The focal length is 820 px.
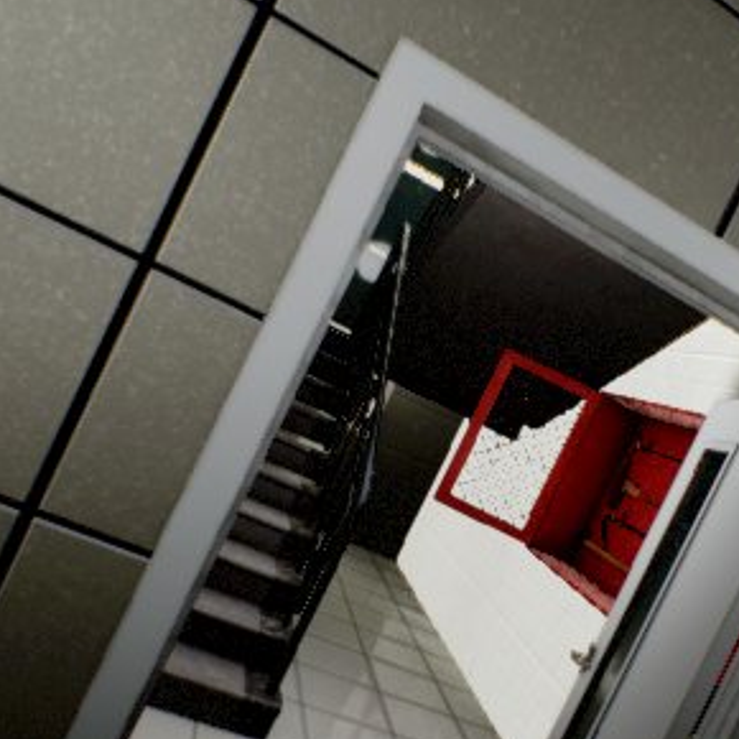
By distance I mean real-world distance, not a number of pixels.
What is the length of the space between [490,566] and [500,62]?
471 cm

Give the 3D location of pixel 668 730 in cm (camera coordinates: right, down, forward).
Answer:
(81, 97, 202)

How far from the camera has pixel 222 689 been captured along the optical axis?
333 centimetres

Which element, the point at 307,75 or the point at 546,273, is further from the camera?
the point at 546,273

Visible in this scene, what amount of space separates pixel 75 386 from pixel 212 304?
0.93ft

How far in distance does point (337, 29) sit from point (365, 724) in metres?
3.39

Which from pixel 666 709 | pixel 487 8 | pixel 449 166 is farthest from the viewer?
pixel 449 166

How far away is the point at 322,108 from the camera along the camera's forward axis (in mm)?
1593

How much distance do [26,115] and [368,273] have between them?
6.56m

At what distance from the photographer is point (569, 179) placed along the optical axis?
1.61 metres

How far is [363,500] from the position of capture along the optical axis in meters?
3.47

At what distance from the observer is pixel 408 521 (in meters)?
8.06

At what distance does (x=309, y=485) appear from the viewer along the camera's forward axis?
463 cm

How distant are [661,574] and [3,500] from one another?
210 centimetres

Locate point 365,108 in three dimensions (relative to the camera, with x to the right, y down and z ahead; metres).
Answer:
(0.01, -0.48, 1.60)

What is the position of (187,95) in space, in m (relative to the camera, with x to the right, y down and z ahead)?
(-0.31, -0.48, 1.56)

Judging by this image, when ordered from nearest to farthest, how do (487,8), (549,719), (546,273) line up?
(487,8) < (549,719) < (546,273)

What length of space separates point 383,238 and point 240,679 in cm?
527

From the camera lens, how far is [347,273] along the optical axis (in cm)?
170

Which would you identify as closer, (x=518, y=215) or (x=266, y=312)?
(x=266, y=312)

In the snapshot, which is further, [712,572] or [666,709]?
[712,572]

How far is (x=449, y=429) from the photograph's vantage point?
806 centimetres

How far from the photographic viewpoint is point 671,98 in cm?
168
